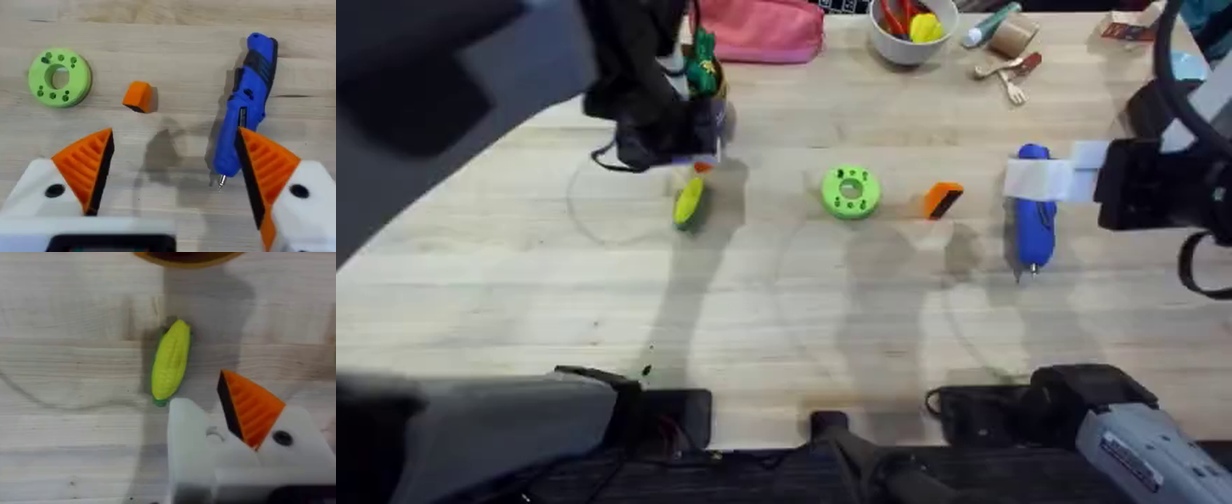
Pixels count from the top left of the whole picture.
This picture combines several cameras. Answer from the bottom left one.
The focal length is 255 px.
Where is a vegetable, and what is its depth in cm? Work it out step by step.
Location: (170, 360)
Opposite edges: (159, 406), (180, 319)
Apparent span = √((180 − 159)² + (406 − 319)²) = 89 px
Physical span ≈ 9.6 cm
Depth = focal length × physical span / apparent span = 255 × 9.6 / 89 = 27.5 cm
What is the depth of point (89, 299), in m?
0.257
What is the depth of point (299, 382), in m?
0.308
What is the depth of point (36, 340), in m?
0.265
